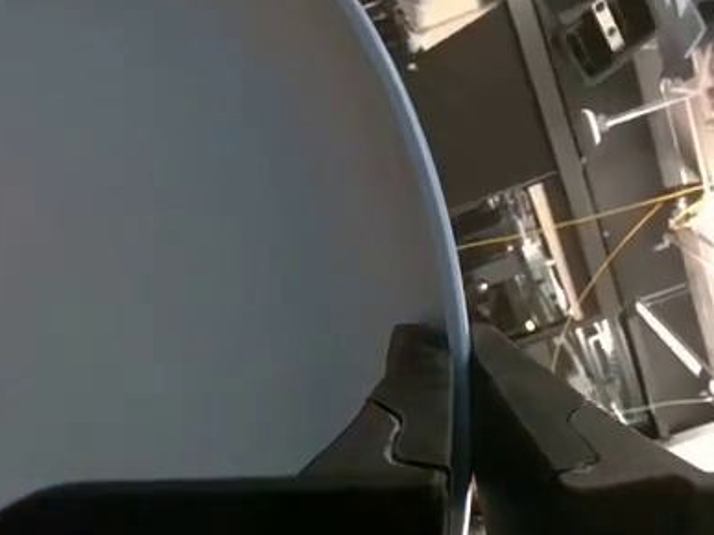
- range to the surface at (535, 209): 4.49 m.
- further back: the surface at (694, 102) or the surface at (528, 294): The surface at (528, 294).
- the surface at (644, 174) distance from viewpoint: 4.38 m.
- the surface at (631, 277) distance from the surface at (473, 58): 2.08 m.
